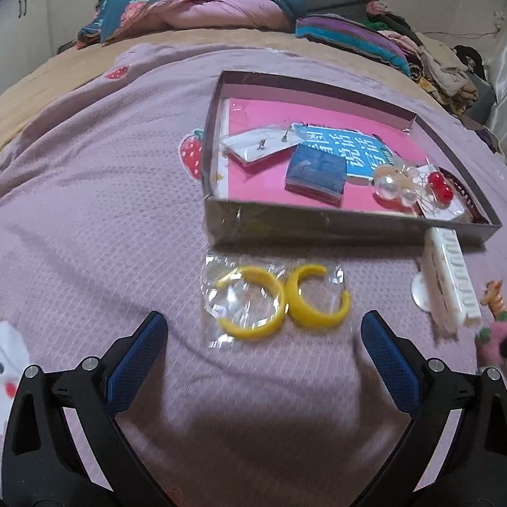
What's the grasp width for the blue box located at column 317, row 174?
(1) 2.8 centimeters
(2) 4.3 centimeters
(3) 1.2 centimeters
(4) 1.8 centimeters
2
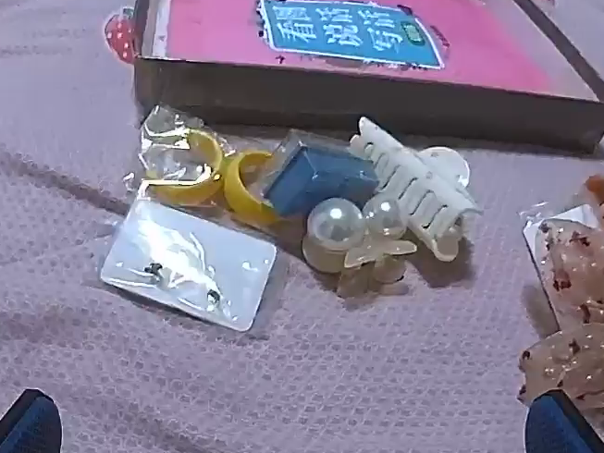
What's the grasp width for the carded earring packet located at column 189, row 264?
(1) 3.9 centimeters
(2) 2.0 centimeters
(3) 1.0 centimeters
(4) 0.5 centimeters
1
